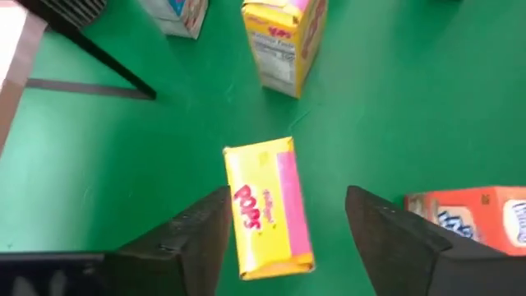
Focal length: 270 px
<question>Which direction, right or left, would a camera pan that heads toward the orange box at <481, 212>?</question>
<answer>Right</answer>
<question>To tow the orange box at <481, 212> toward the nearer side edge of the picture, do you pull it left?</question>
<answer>No</answer>
